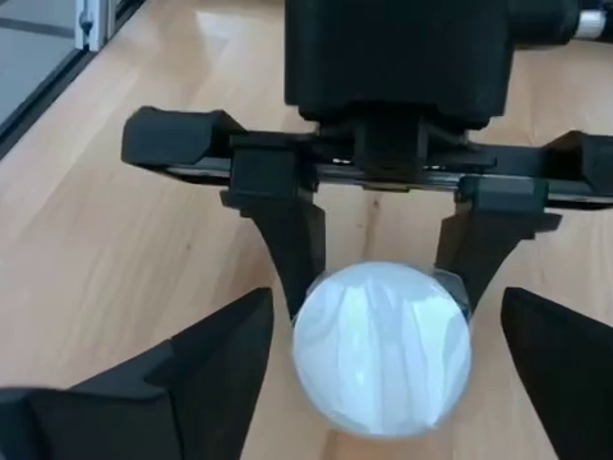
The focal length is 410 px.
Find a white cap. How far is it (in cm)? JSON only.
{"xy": [383, 353], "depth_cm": 9.4}
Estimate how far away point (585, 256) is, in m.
0.22
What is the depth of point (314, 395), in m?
0.09
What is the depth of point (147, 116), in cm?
13.0
